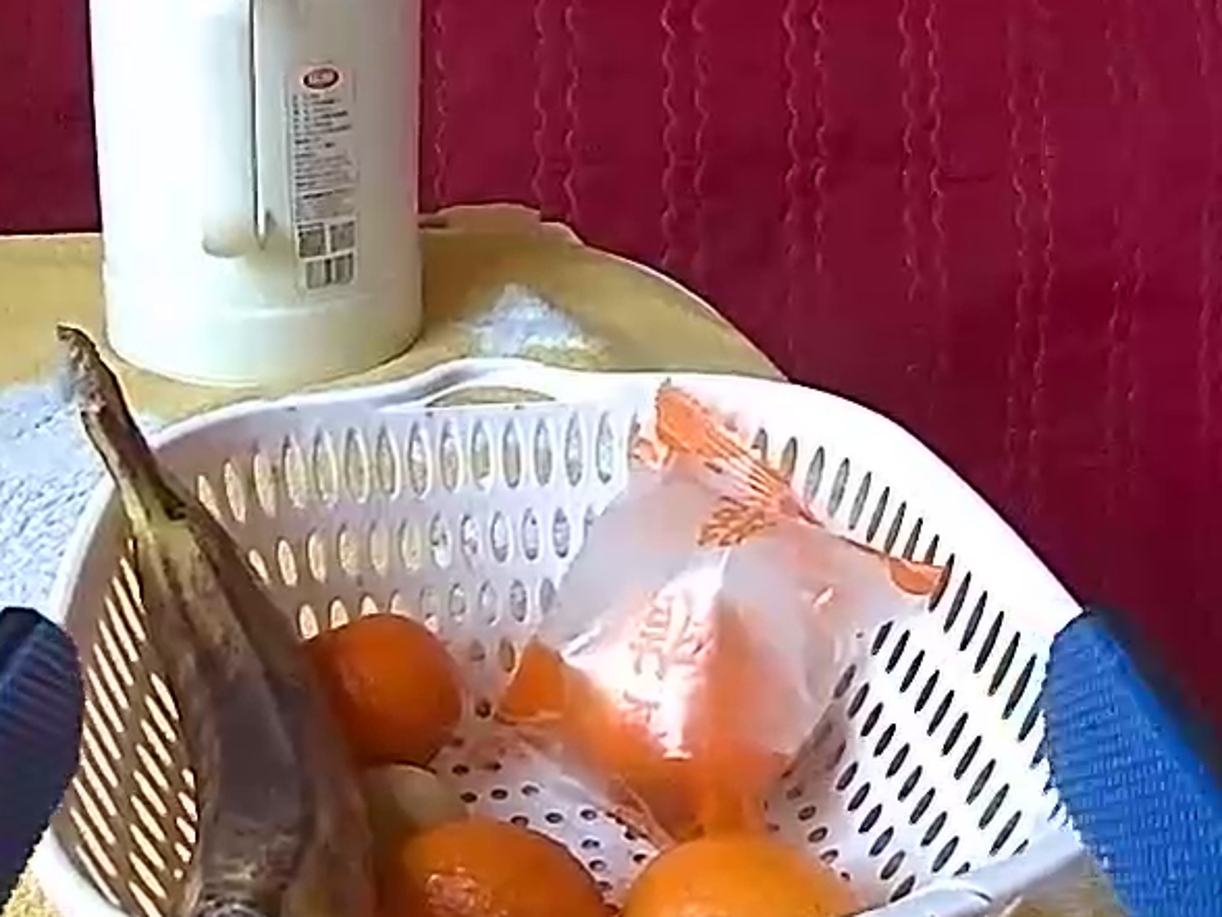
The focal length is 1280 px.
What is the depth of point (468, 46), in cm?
96.2
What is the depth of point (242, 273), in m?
0.43
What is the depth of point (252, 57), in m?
0.38
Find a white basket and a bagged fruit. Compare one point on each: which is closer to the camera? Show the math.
White basket: at (443, 491), depth ≈ 27.8 cm
Bagged fruit: at (697, 641), depth ≈ 22.8 cm
Depths: 22.8 < 27.8
Answer: bagged fruit
